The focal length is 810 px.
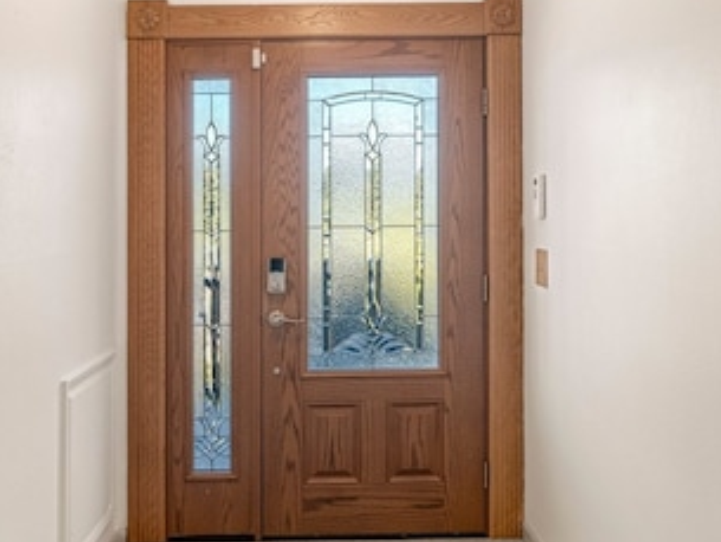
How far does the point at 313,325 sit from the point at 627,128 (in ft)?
5.69

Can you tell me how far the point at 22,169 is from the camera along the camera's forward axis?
7.70 ft

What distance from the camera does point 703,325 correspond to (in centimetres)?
188

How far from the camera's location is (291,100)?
140 inches

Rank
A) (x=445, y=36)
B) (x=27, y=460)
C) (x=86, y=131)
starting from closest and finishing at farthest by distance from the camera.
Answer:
(x=27, y=460) → (x=86, y=131) → (x=445, y=36)

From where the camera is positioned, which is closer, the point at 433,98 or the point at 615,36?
the point at 615,36

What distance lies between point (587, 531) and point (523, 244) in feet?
4.23

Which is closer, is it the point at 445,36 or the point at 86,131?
the point at 86,131

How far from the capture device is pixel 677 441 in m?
2.03

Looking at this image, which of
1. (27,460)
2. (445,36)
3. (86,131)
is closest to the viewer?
(27,460)

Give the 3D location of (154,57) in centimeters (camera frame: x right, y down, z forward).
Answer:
(-90, -94, 349)

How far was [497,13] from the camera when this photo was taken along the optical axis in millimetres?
3540

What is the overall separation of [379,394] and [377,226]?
0.75 metres

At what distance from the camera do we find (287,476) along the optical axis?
3614 mm

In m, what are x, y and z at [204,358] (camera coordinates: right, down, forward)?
(-0.70, 0.39, 3.60)

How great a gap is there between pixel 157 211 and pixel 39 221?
1035mm

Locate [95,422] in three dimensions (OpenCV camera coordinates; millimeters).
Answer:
(-1038, 591, 3145)

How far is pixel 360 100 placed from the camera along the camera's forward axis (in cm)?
359

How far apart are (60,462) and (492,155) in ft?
7.06

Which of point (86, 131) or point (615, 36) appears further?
point (86, 131)

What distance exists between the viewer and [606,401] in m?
2.55

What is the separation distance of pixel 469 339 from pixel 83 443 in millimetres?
1688

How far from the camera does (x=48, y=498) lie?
2.60 m
